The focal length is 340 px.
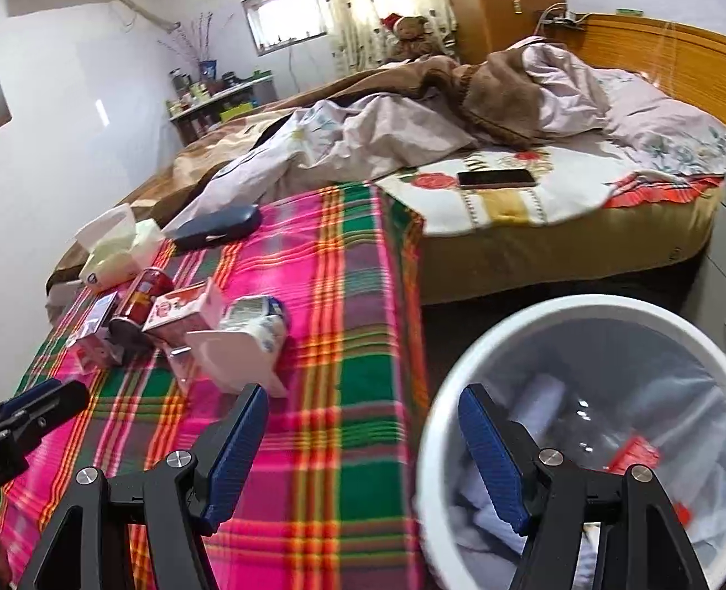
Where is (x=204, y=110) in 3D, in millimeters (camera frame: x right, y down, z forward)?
(-1186, -1402, 2106)

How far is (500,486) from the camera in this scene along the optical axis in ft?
0.242

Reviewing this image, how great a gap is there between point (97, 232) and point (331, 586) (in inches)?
21.55

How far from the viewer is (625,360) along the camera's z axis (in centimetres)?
20.8

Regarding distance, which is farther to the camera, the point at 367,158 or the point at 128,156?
the point at 128,156

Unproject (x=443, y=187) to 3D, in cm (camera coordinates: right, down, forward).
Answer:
(15.7, -21.1, 63.0)

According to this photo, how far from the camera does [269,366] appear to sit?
0.678ft

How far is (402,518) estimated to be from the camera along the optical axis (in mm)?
150

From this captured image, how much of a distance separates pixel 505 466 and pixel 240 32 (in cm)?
296.4

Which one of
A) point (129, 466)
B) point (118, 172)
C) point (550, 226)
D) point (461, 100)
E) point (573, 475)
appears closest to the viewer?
point (573, 475)

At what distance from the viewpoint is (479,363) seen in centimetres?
20.2

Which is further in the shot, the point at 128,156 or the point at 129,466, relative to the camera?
the point at 128,156

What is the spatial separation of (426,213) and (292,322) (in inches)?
14.71

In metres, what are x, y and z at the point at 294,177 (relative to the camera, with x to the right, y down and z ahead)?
(-0.140, -0.244, 0.666)

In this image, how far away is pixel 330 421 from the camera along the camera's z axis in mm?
204

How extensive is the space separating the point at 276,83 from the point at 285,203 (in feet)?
7.957

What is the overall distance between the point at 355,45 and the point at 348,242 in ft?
7.929

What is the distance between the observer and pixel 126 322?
0.906ft

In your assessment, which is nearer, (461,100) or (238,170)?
(238,170)

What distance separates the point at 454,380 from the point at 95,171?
2025 millimetres

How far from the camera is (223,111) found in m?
2.156

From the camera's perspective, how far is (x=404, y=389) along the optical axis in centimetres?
22.1

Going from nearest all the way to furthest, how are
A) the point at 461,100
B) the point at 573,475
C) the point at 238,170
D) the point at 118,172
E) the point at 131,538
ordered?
the point at 573,475 → the point at 131,538 → the point at 238,170 → the point at 461,100 → the point at 118,172
